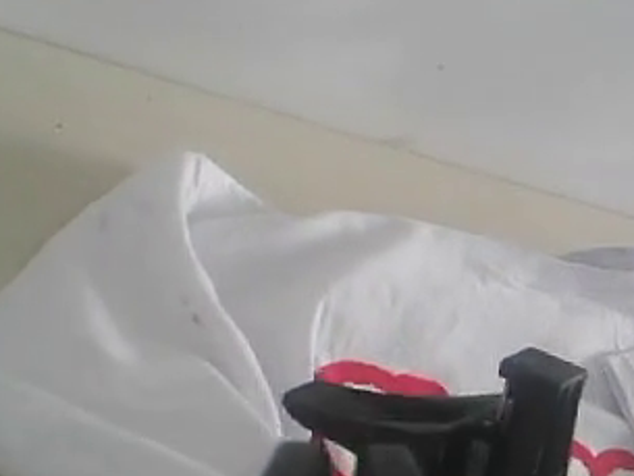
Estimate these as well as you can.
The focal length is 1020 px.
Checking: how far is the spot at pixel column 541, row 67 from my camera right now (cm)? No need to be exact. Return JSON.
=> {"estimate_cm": 58}
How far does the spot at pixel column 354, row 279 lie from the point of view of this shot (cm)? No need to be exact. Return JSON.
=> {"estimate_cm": 50}
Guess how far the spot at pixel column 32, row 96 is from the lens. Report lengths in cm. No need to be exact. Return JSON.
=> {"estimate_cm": 49}
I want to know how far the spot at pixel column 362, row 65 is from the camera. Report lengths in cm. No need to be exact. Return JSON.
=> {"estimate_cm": 56}
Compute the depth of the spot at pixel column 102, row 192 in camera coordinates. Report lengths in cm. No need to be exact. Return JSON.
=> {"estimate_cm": 48}
